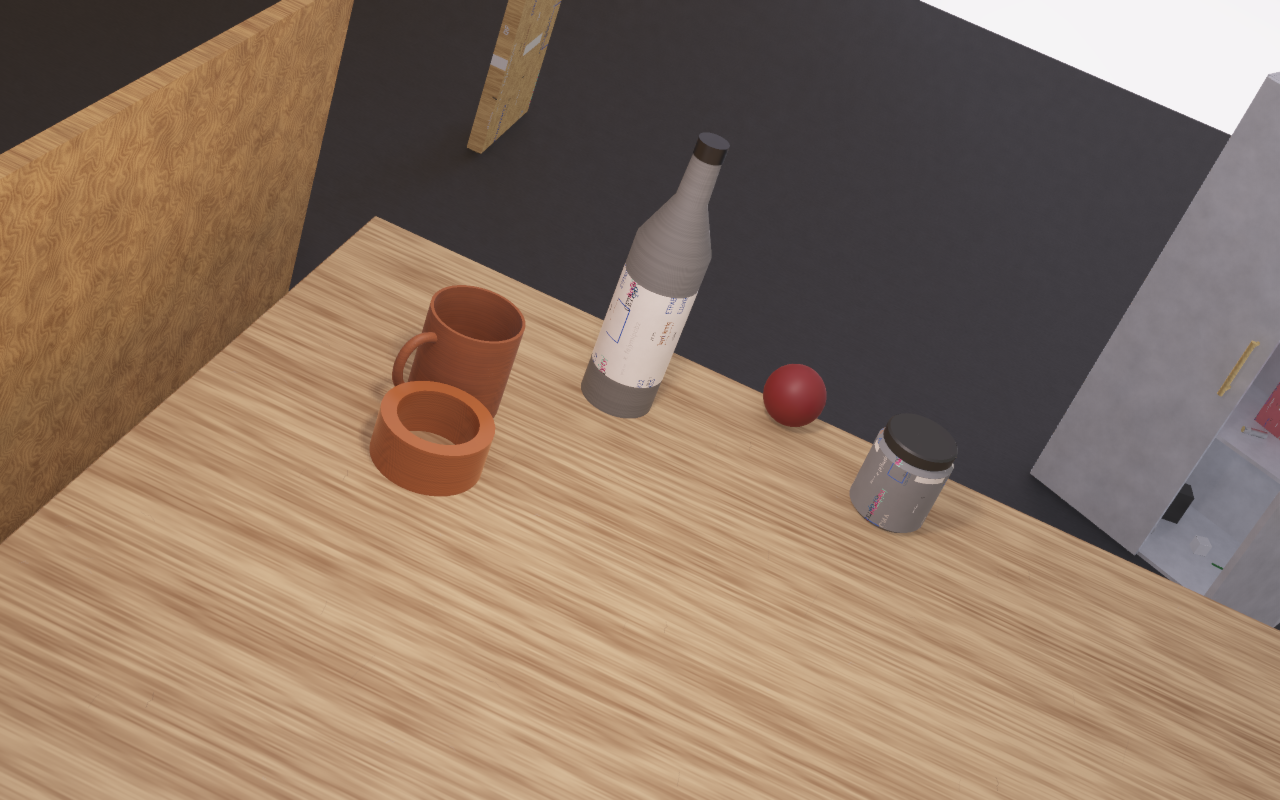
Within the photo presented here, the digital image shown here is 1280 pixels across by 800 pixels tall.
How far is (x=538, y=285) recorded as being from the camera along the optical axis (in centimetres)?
327.2

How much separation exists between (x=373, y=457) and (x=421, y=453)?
61 millimetres

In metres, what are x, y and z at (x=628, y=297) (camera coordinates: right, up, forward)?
(-0.011, 0.099, 1.498)

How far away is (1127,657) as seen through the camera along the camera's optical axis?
1517 mm

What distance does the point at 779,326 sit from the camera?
3.45 meters

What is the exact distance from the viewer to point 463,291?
148.2cm

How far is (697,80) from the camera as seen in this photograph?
4402 mm

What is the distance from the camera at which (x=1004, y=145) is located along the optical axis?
475.2cm

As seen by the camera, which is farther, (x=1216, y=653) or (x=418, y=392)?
(x=1216, y=653)

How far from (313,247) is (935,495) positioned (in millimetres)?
1886

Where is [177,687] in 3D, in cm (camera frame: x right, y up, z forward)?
(-33.5, -20.8, 112.8)

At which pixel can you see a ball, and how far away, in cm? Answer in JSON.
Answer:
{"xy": [794, 395], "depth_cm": 160.7}

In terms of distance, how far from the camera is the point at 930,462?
1.50 meters

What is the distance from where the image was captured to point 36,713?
1073mm

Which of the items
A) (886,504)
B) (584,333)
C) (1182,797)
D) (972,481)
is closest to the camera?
(1182,797)

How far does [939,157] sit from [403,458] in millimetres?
3415

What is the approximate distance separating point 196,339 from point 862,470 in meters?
0.70

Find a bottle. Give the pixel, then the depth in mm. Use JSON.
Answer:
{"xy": [655, 292], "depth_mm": 1481}

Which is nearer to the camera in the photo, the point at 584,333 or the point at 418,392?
the point at 418,392
